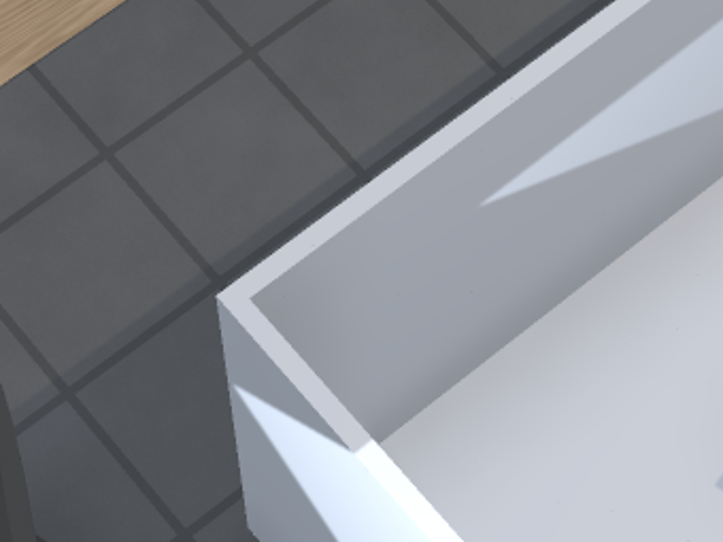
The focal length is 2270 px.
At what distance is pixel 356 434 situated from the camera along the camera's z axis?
19.97 inches

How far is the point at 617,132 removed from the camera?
61.5cm

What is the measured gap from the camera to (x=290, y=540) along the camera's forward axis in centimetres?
63.3

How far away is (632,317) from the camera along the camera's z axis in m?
0.701
